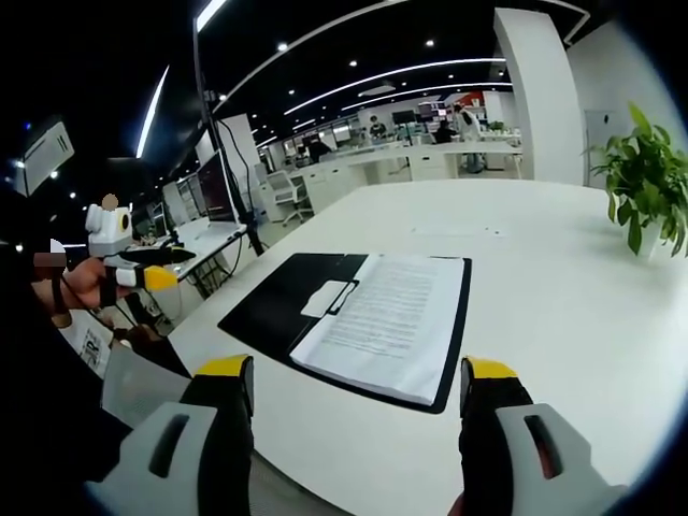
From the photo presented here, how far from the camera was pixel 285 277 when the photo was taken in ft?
1.838

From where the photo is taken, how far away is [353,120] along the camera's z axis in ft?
17.146

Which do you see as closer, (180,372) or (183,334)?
(180,372)

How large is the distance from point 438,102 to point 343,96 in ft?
8.032

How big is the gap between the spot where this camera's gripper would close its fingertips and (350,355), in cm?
18.4

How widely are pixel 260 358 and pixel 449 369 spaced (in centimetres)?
29.6

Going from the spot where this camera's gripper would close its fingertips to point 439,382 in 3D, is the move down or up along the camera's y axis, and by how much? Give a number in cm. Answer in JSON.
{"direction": "down", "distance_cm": 7.9}

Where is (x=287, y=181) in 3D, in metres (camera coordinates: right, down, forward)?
(-0.977, -1.227, 3.153)

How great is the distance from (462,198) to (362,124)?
18.418 feet

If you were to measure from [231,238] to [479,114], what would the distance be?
24.068 feet

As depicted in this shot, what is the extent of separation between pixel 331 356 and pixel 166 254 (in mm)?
312

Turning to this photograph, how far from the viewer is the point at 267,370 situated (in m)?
0.317

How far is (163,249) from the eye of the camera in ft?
0.913

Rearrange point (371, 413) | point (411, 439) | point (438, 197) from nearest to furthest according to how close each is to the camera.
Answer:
point (411, 439) → point (371, 413) → point (438, 197)

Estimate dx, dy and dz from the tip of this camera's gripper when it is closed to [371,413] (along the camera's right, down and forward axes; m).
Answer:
(0.018, 0.114, 0.099)

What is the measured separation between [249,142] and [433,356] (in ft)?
17.162

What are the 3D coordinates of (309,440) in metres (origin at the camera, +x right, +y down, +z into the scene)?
(-0.052, 0.210, 0.206)

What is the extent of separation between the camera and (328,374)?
28.4 centimetres

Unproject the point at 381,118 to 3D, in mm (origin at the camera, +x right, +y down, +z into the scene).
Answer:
(761, -3914, 5251)

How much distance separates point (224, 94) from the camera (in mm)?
2674

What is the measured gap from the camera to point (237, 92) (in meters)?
3.085

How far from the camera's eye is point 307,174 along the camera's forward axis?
2.915 m

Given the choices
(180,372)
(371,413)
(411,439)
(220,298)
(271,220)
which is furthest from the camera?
(271,220)

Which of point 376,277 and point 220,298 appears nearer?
point 376,277

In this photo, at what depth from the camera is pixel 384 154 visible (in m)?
2.811

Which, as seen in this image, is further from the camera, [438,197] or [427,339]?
[438,197]

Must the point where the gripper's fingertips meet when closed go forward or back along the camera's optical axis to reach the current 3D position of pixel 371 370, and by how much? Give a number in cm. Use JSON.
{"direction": "forward", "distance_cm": 14.0}
